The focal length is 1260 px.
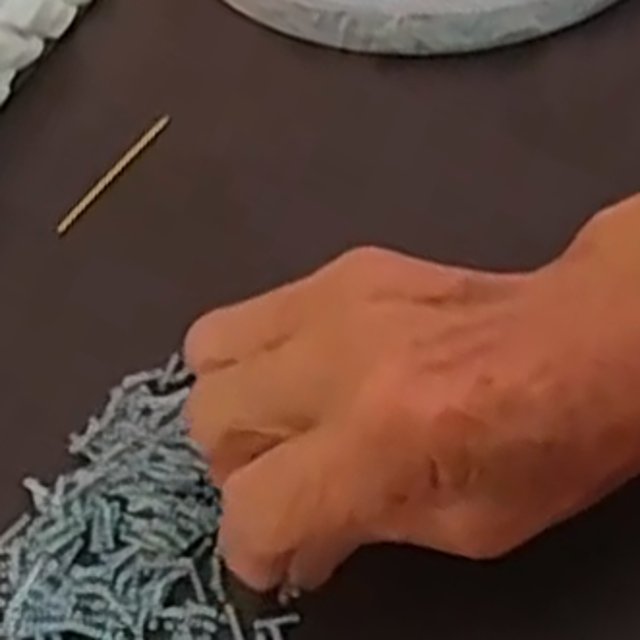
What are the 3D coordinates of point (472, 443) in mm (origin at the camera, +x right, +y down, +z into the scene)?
(32, 26, 266)

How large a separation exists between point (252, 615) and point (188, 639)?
17mm

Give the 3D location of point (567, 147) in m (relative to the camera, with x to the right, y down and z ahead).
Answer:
(0.087, -0.061, 0.438)

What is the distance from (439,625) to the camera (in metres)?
0.320

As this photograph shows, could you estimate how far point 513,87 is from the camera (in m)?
0.437

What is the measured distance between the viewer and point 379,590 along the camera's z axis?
1.064 ft

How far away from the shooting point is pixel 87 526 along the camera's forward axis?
34.0cm

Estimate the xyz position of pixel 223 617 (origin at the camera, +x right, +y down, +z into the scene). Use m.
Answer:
(-0.024, 0.074, 0.323)

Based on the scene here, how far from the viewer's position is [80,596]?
1.081 ft

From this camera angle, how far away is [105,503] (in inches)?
13.44

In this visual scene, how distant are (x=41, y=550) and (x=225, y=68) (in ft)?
0.652

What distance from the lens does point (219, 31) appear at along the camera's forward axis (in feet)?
1.523

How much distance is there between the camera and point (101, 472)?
13.62 inches

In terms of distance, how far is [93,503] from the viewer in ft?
1.123
